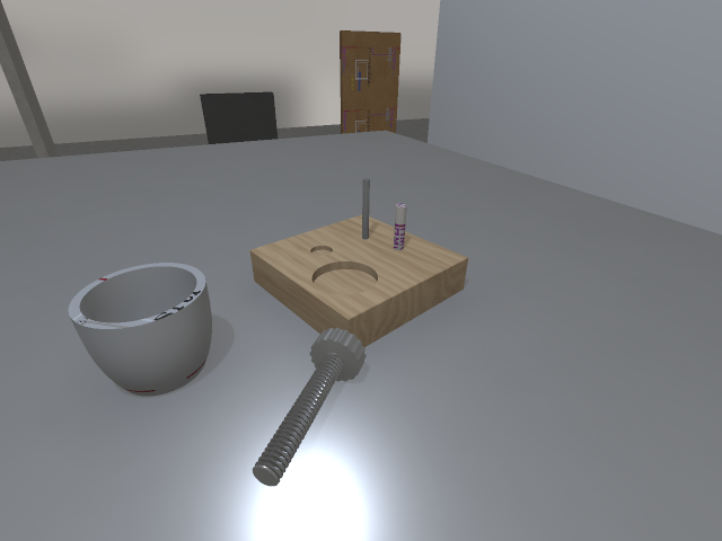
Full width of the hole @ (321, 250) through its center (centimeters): 1.7 centimeters
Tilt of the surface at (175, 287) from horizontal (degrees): 87 deg
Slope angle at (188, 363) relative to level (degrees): 76 deg
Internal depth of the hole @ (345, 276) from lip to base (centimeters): 0.6 centimeters
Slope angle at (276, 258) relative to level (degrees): 0 deg
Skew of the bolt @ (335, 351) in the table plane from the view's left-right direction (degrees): 70 deg
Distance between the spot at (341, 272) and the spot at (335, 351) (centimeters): 8.4 centimeters
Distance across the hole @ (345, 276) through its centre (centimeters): 4.4 centimeters
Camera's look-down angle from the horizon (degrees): 29 deg
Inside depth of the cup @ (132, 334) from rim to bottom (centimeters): 4.5 centimeters
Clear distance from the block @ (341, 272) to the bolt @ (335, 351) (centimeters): 1.0 centimeters
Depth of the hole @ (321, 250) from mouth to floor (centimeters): 0.4 centimeters
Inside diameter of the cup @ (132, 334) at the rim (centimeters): 5.3 centimeters
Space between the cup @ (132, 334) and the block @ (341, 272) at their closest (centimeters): 5.4 centimeters
